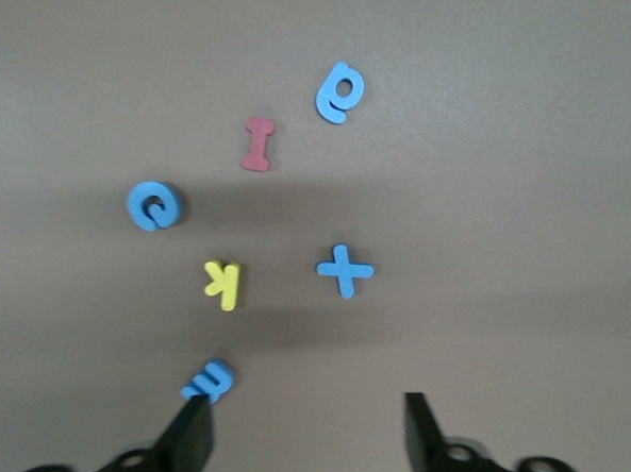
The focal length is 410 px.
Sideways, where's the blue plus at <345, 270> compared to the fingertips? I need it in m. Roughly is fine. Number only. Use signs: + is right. +0.02
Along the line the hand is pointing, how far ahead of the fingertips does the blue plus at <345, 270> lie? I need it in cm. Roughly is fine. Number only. 12
